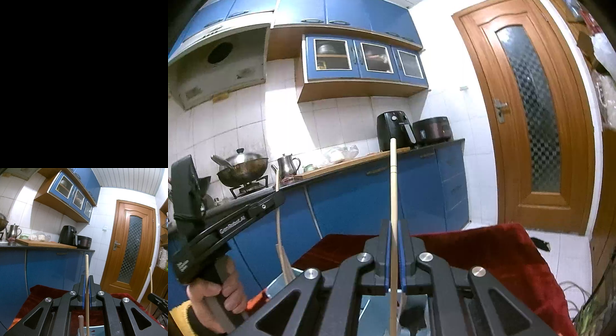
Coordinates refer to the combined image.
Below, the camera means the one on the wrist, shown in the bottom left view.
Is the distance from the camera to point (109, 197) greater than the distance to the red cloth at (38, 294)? yes
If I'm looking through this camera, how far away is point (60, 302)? about 6.1 cm
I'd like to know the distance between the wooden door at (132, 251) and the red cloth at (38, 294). about 143.5 cm
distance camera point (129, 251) about 124.7 cm
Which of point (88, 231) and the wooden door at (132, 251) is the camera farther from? point (88, 231)
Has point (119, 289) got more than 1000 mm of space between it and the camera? yes
